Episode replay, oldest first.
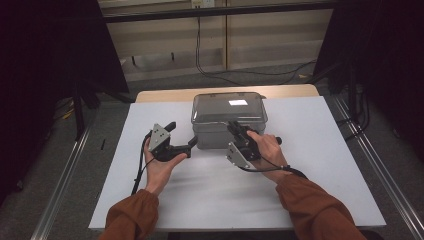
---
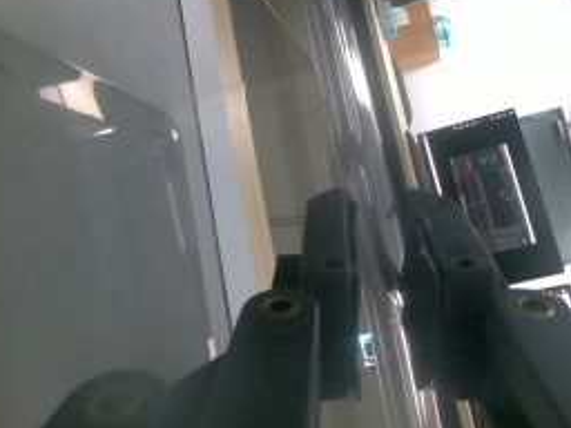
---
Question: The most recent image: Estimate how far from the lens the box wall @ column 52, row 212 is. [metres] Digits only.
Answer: 0.21

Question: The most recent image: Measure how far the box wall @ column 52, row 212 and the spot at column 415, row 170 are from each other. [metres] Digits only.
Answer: 1.57

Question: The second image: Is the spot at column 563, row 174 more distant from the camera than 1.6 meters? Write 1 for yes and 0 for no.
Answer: 1

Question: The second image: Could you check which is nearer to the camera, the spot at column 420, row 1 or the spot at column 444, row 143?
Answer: spot at column 444, row 143

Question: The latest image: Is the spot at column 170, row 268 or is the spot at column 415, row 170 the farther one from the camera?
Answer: spot at column 415, row 170

